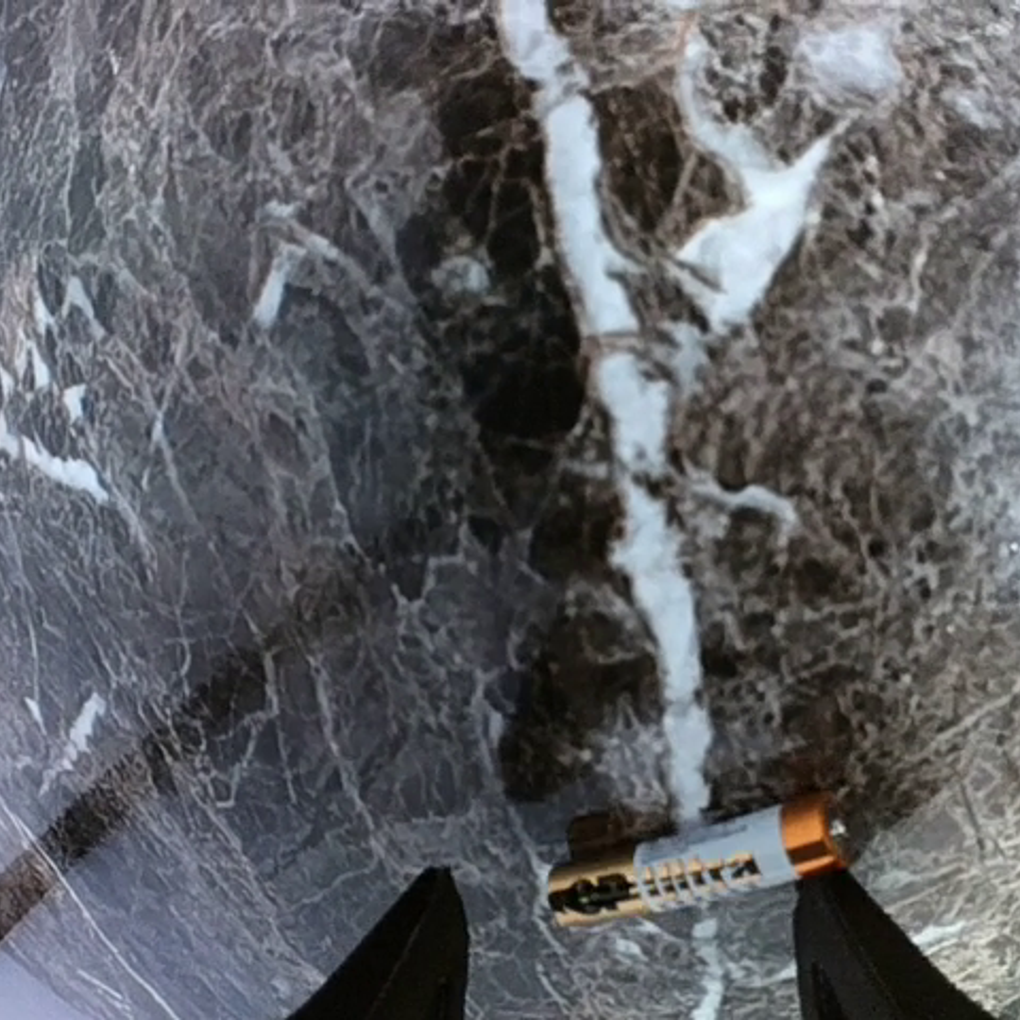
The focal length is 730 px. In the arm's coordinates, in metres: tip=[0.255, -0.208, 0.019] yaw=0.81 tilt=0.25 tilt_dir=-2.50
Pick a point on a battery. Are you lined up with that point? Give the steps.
Battery: pixel (783, 844)
Going straight down, the gripper lands at: (633, 899)
Offset right in the picture ~ 0.019 m
Offset up in the picture ~ 0.016 m
Picture right, in the arm's axes = (cos(yaw), sin(yaw)) = (cos(0.81), sin(0.81)) = (0.689, 0.724)
Picture up, in the arm's axes = (-sin(yaw), cos(yaw)) = (-0.724, 0.689)
Move = offset right * picture right + offset up * picture up = 0.019 * (0.689, 0.724) + 0.016 * (-0.724, 0.689) = (0.002, 0.025) m
New position = tip + move = (0.255, -0.208) + (0.002, 0.025) = (0.257, -0.183) m
Distance to move = sqrt(0.002**2 + 0.025**2) = 0.025 m
Lined up (within 0.02 m)? 0.025 >= 0.02, so no
